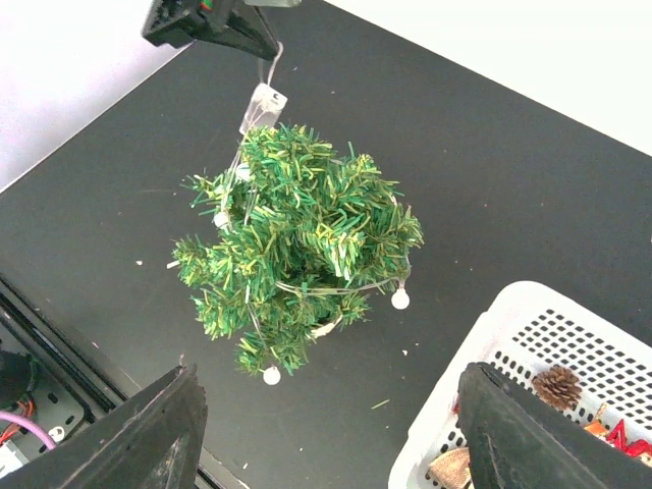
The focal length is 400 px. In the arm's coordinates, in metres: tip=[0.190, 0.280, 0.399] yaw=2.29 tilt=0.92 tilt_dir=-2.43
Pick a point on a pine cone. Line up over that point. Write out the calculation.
Pine cone: pixel (557, 385)
Going straight down, the gripper lands at: (326, 431)
Error right in the image ≈ 0.249 m
Error up in the image ≈ 0.045 m
Image right, in the arm's axes = (cos(yaw), sin(yaw)) = (cos(2.29), sin(2.29)) = (-0.659, 0.752)
Image up, in the arm's axes = (-sin(yaw), cos(yaw)) = (-0.752, -0.659)
Move = error right × image right + error up × image up = 0.249 × (-0.659, 0.752) + 0.045 × (-0.752, -0.659) = (-0.198, 0.158) m
New position = tip + move = (0.190, 0.280) + (-0.198, 0.158) = (-0.008, 0.438) m
Distance to move = √((-0.198)² + 0.158²) = 0.253 m
Lined up before the move (within 0.02 m)? 0.253 ≥ 0.02, so no
